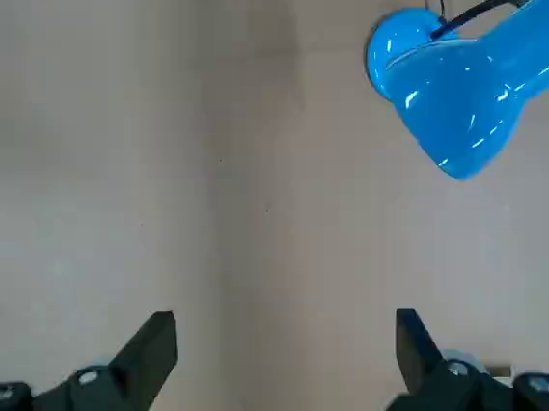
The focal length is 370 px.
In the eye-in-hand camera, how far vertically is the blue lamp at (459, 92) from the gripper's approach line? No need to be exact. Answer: Up: 10 cm
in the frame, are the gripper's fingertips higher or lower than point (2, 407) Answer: Higher
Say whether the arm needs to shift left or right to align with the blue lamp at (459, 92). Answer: Right
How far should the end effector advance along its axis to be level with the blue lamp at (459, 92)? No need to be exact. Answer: 10 cm
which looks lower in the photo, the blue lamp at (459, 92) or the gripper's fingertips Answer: The gripper's fingertips
